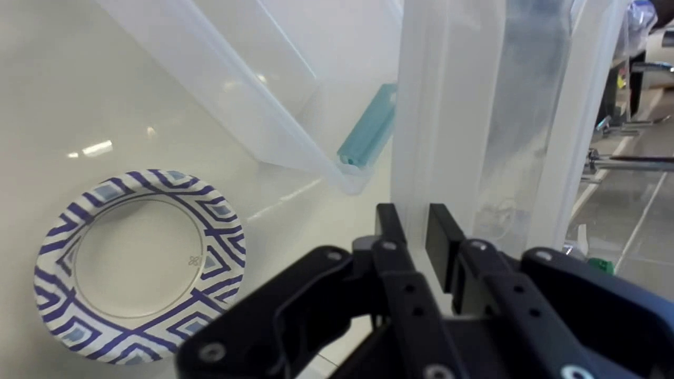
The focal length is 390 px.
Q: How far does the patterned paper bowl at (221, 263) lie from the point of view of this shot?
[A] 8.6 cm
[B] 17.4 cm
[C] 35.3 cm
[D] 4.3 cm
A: [C] 35.3 cm
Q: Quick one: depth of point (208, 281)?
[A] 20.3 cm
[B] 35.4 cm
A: [B] 35.4 cm
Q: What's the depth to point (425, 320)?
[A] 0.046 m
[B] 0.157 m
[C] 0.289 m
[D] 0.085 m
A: [D] 0.085 m
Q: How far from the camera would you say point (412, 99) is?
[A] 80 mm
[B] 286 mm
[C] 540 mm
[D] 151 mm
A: [D] 151 mm
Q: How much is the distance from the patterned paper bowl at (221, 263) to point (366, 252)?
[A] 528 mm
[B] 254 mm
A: [B] 254 mm
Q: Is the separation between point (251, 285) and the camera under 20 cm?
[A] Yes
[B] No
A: [B] No
